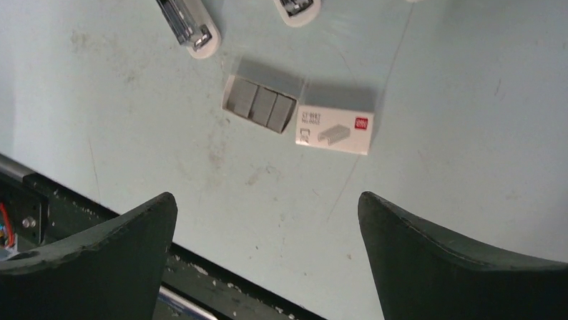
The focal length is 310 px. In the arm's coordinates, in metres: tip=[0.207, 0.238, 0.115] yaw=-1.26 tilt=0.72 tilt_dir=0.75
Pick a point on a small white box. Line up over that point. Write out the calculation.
Small white box: at (335, 129)
Going straight down, the gripper lands at: (314, 151)
Error right in the picture ≈ 0.018 m
Error up in the picture ≈ 0.021 m
Picture right, in the arm's axes = (cos(yaw), sin(yaw)) = (cos(-1.26), sin(-1.26)) = (0.306, -0.952)
Picture up, in the arm's axes = (-sin(yaw), cos(yaw)) = (0.952, 0.306)
Move = error right × picture right + error up × picture up = 0.018 × (0.306, -0.952) + 0.021 × (0.952, 0.306) = (0.025, -0.011) m
Goal = tip + move = (0.207, 0.238) + (0.025, -0.011) = (0.232, 0.227) m
Length of the move = √(0.025² + (-0.011)²) = 0.027 m
Already lined up (within 0.02 m)? 0.027 ≥ 0.02, so no
